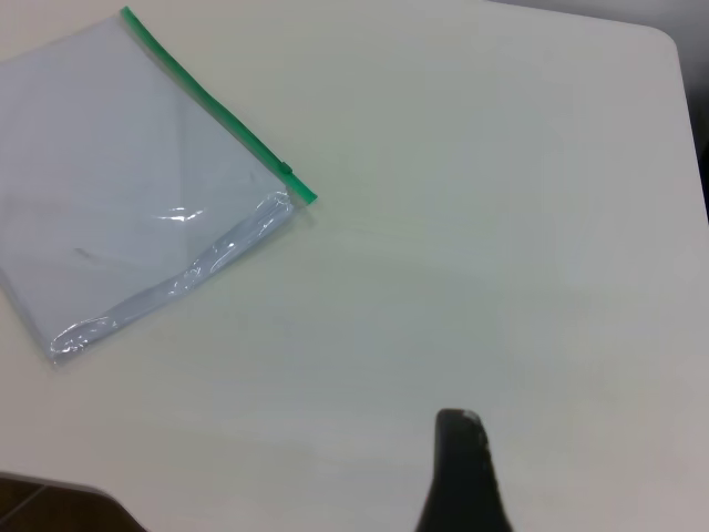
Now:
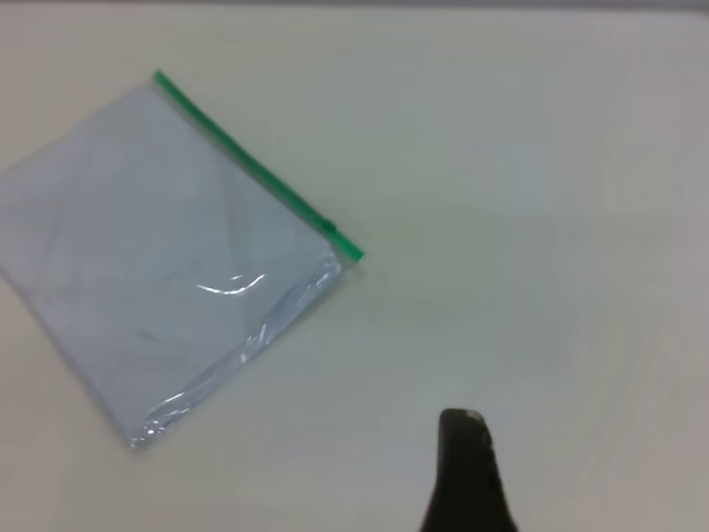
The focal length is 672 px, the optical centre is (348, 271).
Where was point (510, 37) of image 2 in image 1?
[476, 21]
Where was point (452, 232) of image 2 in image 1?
[406, 188]
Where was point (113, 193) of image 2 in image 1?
[62, 114]
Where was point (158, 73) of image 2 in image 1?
[126, 10]
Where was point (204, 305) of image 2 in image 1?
[146, 231]
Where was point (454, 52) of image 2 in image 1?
[422, 27]
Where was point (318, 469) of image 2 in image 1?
[248, 398]
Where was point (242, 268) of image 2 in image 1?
[190, 200]
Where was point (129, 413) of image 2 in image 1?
[53, 328]
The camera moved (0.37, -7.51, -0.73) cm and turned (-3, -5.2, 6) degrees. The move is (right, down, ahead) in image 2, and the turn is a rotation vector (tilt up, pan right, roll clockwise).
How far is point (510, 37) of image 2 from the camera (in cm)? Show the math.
Match in image 1: (476, 21)
Lens distortion: small
Without the rotation = (476, 21) rotated by (3, 5.2, -6) degrees = (514, -41)
Shift in y = -41 - 37 = -78 px
Pixels from centre = -41 - 271 = -312 px
Depth = (focal length * move down - pixels from centre * move ahead) / shift = (672 * (-7.51) - (-312) * (-0.73)) / (-78) = (-5046.72 - 227.76) / (-78) = -5274.48 / (-78) = 67.6 cm
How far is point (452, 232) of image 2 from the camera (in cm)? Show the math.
Match in image 1: (406, 188)
Lens distortion: small
Without the rotation = (406, 188) rotated by (3, 5.2, -6) degrees = (458, 142)
Shift in y = 142 - 232 = -90 px
Pixels from centre = 142 - 271 = -129 px
Depth = (focal length * move down - pixels from centre * move ahead) / shift = (672 * (-7.51) - (-129) * (-0.73)) / (-90) = (-5046.72 - 94.17) / (-90) = -5140.89 / (-90) = 57.1 cm
